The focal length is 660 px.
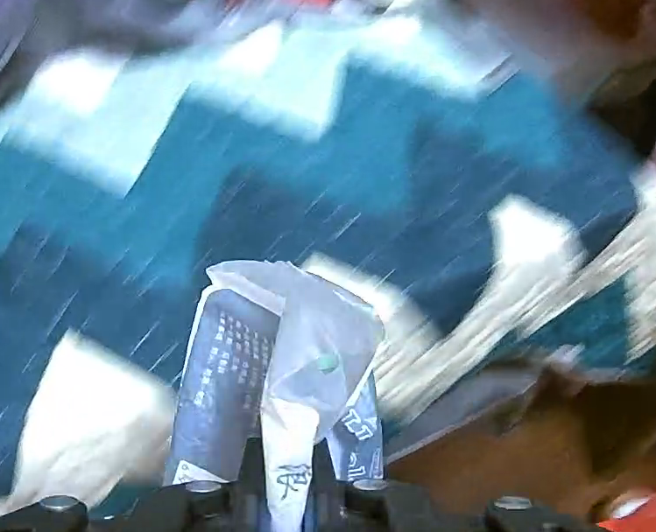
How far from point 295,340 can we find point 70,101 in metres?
0.431

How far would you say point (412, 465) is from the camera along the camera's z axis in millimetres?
719

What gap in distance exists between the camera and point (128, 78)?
0.511 m

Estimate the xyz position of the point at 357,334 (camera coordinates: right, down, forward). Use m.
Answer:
(0.006, 0.015, 0.139)

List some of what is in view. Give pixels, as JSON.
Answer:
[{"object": "crumpled plastic wrapper", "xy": [283, 363]}]

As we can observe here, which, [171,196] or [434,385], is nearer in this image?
[171,196]

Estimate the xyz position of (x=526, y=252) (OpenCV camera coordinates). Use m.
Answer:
(0.132, -0.010, 0.422)

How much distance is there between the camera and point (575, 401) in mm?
789

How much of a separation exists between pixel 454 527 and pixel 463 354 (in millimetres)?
378

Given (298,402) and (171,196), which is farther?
(171,196)

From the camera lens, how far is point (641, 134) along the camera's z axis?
0.861 meters

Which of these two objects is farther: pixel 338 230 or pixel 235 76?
pixel 235 76

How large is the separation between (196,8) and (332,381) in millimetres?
505

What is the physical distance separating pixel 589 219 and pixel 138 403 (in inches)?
12.93

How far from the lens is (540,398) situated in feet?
2.579

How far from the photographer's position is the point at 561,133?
0.505m

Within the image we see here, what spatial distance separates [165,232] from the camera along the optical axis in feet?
1.308

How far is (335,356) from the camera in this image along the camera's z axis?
13.3cm
